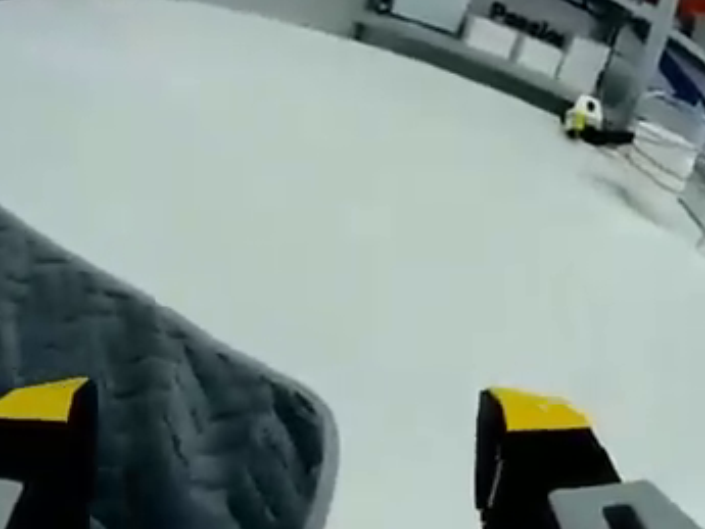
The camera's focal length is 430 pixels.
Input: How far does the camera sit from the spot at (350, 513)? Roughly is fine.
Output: 0.16m
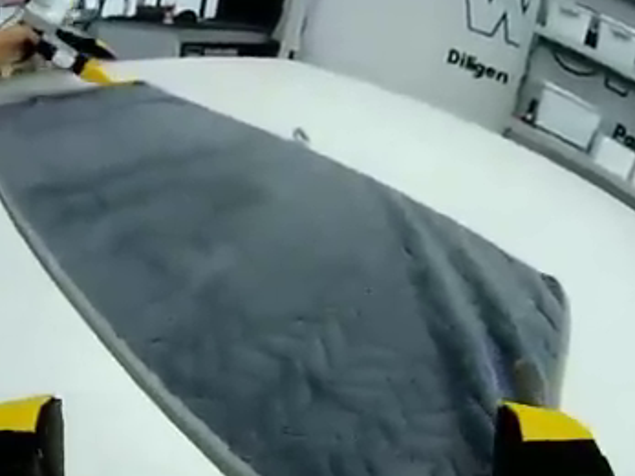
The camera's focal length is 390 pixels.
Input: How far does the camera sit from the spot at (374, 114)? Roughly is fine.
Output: 0.78m
